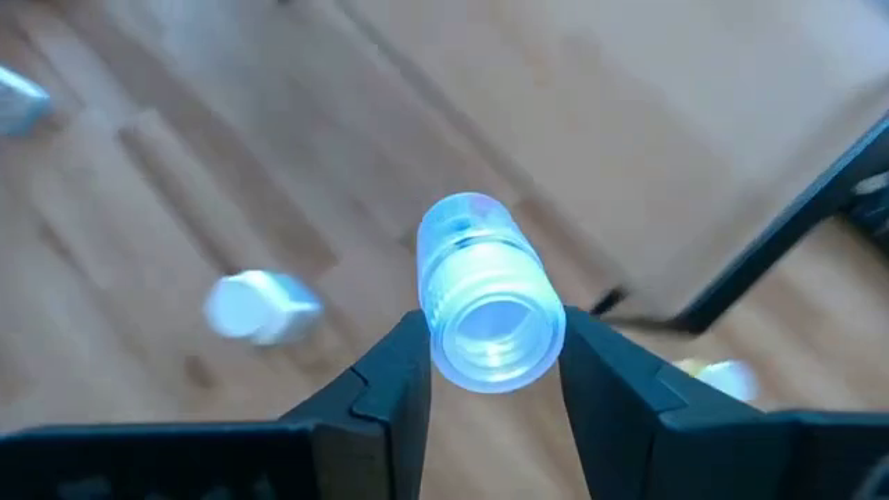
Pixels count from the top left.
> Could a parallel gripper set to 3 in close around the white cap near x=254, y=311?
yes
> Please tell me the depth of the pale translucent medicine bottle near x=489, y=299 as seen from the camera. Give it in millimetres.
95 mm
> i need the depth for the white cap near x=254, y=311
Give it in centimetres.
29.4 cm
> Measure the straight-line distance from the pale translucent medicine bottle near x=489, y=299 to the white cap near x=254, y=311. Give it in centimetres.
24.3 cm
